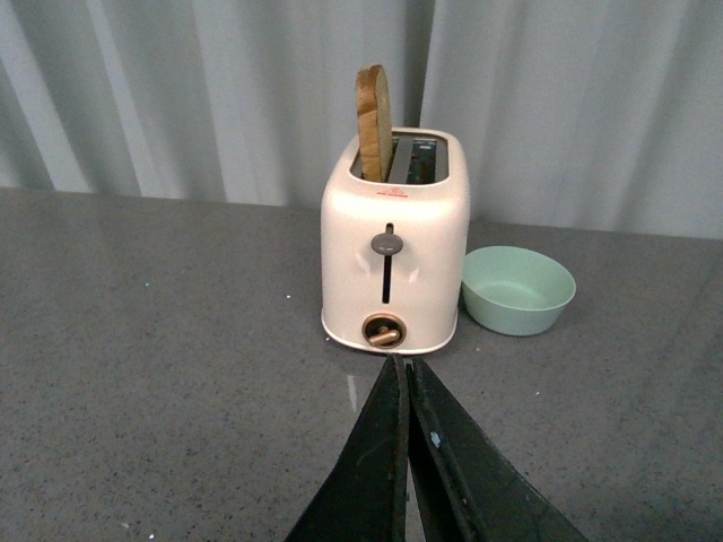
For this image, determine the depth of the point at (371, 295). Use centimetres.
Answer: 38.6 cm.
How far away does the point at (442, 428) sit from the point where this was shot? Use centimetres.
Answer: 7.4 cm.
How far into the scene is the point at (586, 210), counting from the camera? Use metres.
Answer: 0.657 m.
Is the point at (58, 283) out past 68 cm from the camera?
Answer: Nope.
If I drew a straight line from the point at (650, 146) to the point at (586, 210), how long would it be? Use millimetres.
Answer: 113 mm.
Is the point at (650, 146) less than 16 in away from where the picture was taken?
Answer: Nope.
